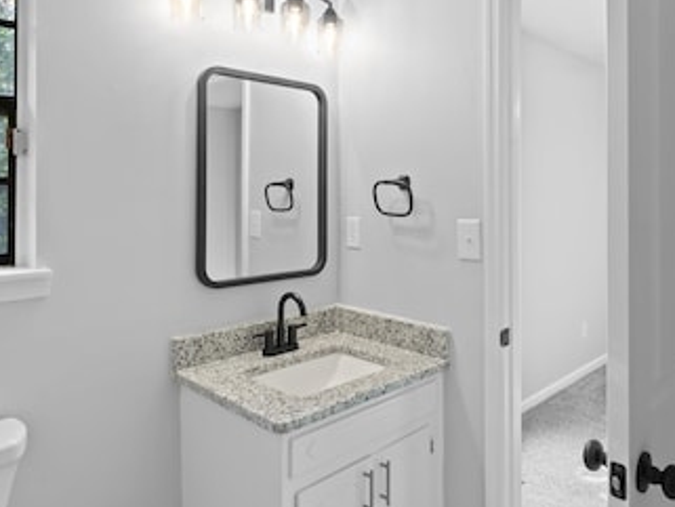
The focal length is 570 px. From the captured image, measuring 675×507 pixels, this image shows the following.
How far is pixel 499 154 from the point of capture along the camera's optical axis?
179 centimetres

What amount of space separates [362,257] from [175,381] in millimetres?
803

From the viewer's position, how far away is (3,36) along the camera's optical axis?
1596mm

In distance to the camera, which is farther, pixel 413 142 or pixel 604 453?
pixel 413 142

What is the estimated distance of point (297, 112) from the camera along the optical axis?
7.00 feet

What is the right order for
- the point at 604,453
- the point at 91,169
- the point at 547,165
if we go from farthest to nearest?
the point at 547,165 > the point at 91,169 > the point at 604,453

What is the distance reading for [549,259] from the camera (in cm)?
376

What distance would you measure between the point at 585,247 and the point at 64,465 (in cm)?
364

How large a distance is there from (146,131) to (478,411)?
140cm

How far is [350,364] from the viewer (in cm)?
211

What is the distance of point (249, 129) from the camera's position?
1.99 metres

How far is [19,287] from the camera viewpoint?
156 centimetres

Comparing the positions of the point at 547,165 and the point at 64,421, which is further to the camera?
the point at 547,165

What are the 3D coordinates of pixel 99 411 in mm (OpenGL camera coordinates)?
(-677, -438, -1758)

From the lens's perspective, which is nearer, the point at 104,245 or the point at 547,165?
the point at 104,245

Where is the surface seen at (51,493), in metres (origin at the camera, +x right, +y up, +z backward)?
(-0.77, -0.63, -1.70)

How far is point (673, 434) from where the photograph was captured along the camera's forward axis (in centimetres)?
114

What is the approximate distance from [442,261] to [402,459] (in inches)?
25.3

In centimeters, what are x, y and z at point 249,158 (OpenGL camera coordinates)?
(-31, 34, -201)

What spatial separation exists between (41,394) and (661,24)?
174 cm

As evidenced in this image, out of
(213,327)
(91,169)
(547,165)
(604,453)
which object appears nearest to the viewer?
(604,453)

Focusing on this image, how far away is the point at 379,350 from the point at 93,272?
1.00 metres

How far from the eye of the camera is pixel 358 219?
7.39 ft
